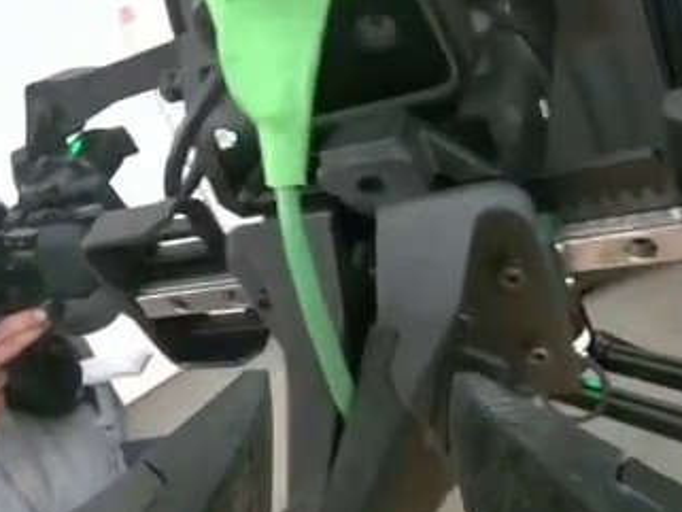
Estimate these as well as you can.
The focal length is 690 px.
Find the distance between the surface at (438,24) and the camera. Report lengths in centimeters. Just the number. 14.2
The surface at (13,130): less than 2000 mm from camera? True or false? False.
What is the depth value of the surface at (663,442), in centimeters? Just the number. 54.5
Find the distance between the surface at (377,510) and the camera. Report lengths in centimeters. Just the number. 11.9
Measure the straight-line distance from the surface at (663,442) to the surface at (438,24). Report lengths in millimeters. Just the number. 505
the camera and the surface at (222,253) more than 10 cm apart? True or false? True.
